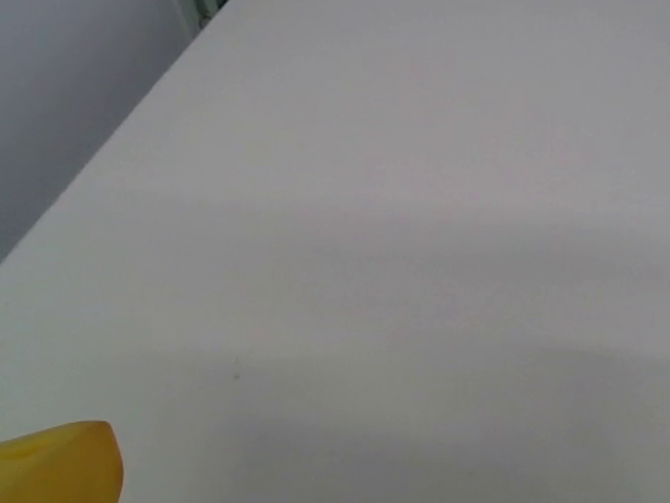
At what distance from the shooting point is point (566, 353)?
0.184 m

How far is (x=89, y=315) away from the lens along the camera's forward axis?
0.231 metres

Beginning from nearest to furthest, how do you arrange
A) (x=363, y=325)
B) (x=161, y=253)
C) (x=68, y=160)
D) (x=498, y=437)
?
(x=498, y=437) < (x=363, y=325) < (x=161, y=253) < (x=68, y=160)

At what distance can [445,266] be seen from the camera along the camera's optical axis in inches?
8.58

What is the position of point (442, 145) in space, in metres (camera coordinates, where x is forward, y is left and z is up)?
(0.269, -0.051, 0.051)

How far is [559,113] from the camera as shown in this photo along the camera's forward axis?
27.3cm

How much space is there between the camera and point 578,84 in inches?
11.34

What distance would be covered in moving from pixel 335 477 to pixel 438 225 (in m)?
0.108

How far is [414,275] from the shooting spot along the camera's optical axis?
0.218 meters

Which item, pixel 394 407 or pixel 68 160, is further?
pixel 68 160

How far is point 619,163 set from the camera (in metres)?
0.242

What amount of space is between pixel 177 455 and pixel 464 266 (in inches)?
4.66

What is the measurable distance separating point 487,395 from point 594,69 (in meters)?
0.205

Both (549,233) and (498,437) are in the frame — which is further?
(549,233)

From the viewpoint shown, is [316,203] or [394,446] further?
[316,203]

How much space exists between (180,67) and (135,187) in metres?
0.115

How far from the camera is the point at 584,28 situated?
0.325 m

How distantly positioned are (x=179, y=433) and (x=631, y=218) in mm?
185

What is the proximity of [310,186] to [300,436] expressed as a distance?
0.120 metres

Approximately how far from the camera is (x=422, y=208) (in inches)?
9.52

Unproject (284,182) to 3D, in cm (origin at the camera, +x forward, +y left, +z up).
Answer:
(26.9, 2.3, 3.2)

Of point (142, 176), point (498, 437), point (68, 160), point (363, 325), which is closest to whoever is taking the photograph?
point (498, 437)

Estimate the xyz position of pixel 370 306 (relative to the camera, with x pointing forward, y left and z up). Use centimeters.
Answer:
(21.1, -1.3, -2.0)
